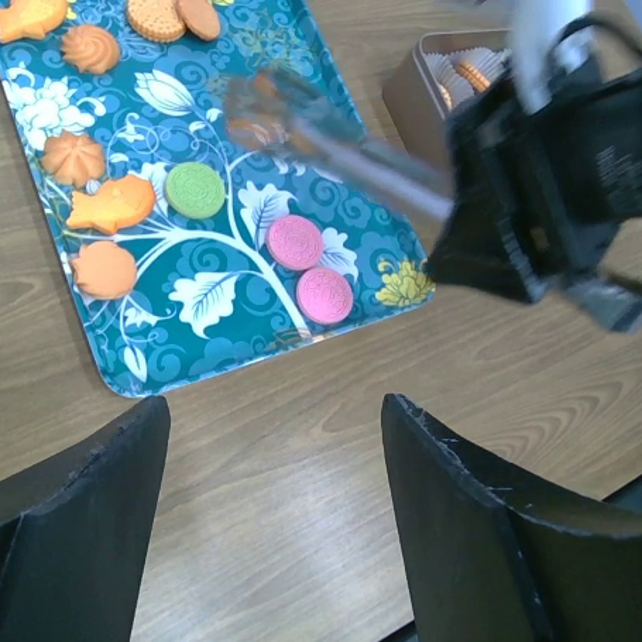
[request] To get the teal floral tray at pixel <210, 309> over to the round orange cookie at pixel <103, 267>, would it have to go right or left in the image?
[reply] Left
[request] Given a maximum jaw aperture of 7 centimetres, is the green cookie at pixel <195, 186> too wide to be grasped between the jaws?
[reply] No
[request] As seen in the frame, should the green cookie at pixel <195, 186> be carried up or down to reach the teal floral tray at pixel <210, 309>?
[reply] Down
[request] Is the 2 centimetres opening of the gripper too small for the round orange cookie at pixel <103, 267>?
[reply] Yes
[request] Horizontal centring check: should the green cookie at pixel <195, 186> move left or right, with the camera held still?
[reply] Right
